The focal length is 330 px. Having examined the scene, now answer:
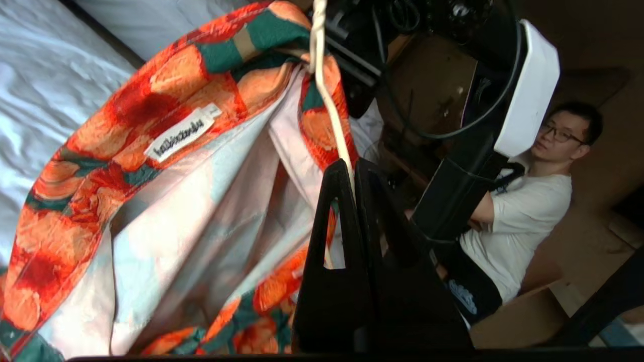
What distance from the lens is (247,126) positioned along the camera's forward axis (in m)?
0.195

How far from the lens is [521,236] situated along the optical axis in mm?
1239

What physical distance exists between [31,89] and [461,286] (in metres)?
1.435

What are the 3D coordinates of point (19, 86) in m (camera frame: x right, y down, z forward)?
(-0.539, -0.177, 0.584)

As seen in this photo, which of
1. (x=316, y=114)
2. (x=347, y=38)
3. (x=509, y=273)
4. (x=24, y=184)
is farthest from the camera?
(x=509, y=273)

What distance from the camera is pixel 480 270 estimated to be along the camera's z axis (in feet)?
4.487

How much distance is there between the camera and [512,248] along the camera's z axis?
1277 millimetres

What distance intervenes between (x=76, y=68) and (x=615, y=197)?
2101 mm

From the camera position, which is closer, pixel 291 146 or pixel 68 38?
pixel 291 146

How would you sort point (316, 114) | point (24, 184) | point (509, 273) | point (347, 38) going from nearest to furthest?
point (316, 114) → point (347, 38) → point (24, 184) → point (509, 273)

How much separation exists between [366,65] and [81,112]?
2.039 ft

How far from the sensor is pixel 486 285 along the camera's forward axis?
1335 millimetres

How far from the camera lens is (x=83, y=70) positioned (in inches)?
28.77

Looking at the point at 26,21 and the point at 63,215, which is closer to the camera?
the point at 63,215

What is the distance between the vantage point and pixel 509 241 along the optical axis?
4.169 feet

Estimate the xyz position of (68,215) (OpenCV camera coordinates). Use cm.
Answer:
(-16.7, 2.0, 21.5)

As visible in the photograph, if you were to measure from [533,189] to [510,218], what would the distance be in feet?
0.422

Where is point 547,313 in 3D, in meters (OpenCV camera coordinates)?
(1.050, 0.598, 1.491)

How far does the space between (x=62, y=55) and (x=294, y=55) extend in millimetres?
814

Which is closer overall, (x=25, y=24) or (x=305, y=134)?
(x=305, y=134)

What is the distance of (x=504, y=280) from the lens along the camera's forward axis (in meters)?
1.356

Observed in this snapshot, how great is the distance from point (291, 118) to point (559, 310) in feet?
5.877

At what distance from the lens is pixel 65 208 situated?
0.215 metres
